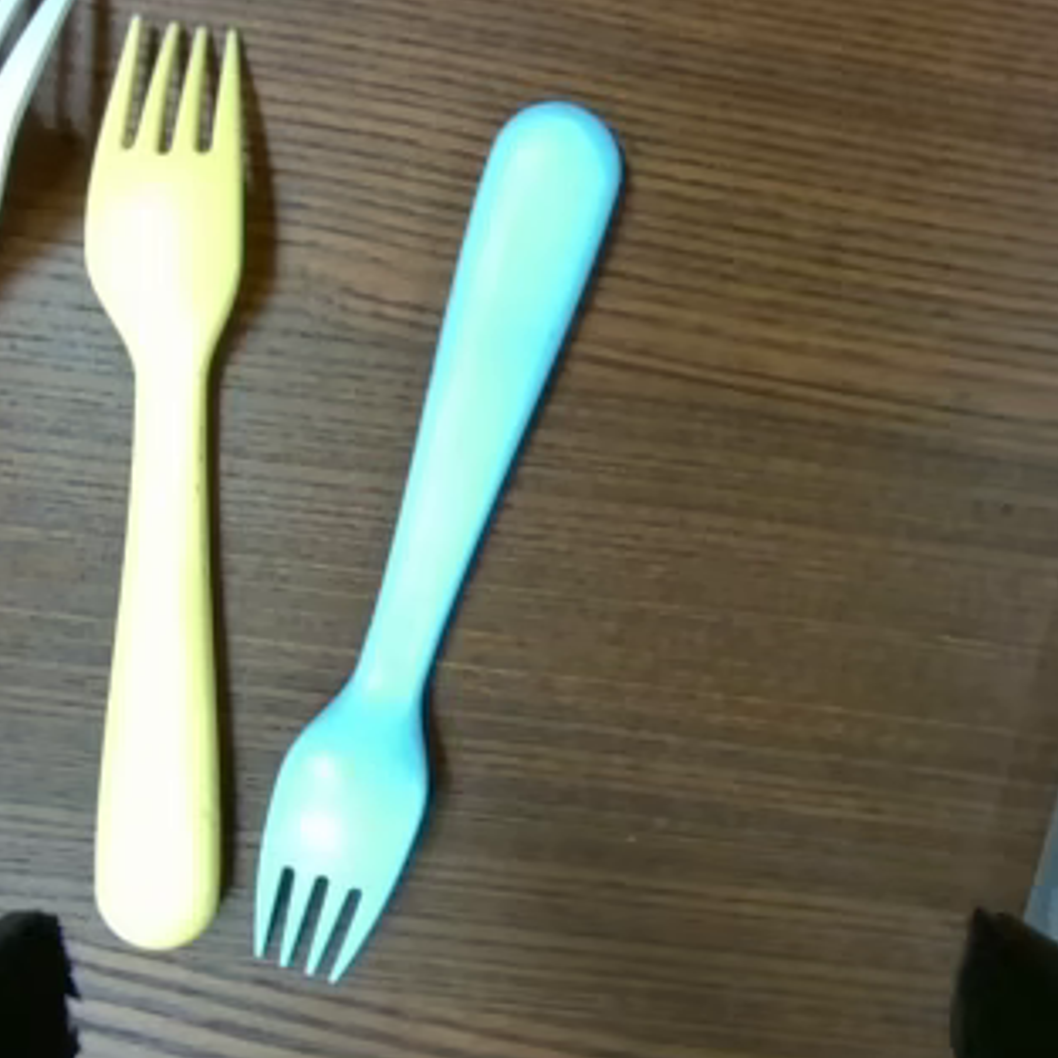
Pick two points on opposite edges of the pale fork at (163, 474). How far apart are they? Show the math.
Physical span ≈ 15.7 cm
Opposite edges: (163, 38), (163, 948)
Span in pixels = 948 − 38 = 910 px
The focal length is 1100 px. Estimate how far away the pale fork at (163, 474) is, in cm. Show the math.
Depth = focal length × physical span / span in pixels = 1100 × 15.7 / 910 = 19.0 cm
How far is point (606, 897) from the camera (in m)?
0.198
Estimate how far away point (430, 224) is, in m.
0.189
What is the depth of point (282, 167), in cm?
18.8
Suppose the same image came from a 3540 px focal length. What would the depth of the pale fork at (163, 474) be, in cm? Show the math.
Depth = focal length × physical span / span in pixels = 3540 × 15.7 / 910 = 61.1 cm
